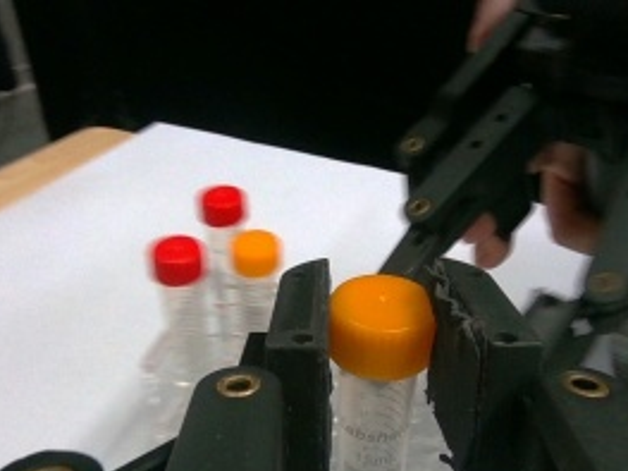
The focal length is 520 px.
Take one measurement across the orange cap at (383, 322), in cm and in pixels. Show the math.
Actual size: about 1.9 cm
Opposite edges: (383, 276), (383, 381)
Size in the image = 381 - 276 = 105 px
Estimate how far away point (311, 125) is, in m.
1.12
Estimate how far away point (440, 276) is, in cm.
9.3
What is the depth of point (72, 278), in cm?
38.0
